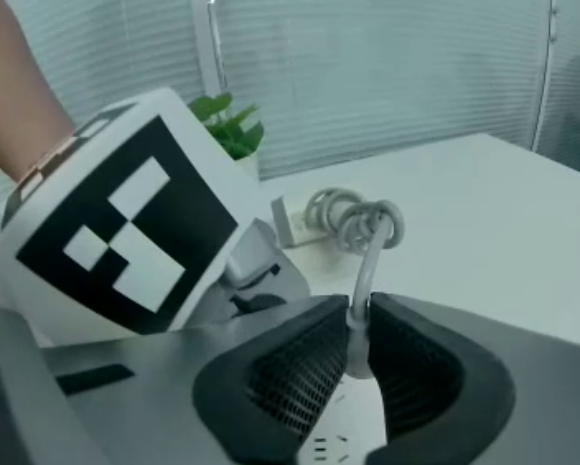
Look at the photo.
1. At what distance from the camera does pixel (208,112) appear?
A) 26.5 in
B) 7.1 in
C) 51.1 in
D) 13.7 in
D
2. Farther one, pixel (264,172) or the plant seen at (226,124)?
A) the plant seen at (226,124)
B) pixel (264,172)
B
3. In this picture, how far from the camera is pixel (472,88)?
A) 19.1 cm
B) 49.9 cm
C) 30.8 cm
B
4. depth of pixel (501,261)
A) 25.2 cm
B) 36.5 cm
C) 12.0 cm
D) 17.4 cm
A
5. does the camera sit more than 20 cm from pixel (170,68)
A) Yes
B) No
A
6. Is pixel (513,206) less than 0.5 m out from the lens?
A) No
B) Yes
B
